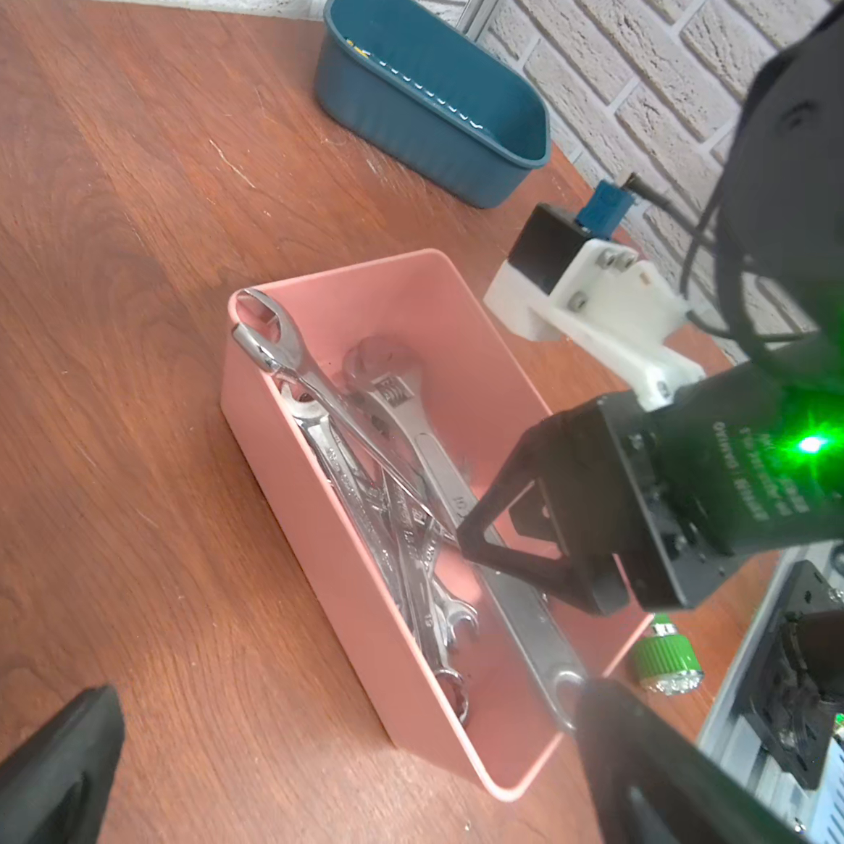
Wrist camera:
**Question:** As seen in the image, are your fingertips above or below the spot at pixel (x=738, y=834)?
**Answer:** Above.

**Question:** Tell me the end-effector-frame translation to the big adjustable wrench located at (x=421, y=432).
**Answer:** Right 1.6 in / down 2.4 in / forward 8.2 in.

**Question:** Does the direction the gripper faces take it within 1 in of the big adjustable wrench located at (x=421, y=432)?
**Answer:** Nope.

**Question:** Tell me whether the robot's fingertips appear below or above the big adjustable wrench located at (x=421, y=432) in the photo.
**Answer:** Below.

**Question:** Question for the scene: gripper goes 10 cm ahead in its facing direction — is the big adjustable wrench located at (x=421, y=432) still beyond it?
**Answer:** Yep.

